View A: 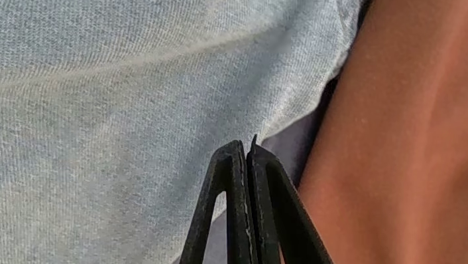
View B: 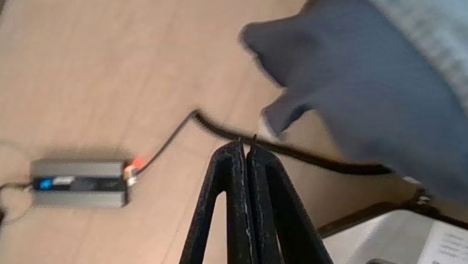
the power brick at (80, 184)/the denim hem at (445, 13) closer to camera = The denim hem.
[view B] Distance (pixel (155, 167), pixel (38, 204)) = 33.3 centimetres.
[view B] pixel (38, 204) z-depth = 110.3 centimetres.
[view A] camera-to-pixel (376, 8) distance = 17.6 centimetres.
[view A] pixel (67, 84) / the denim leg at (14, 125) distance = 2.3 centimetres.
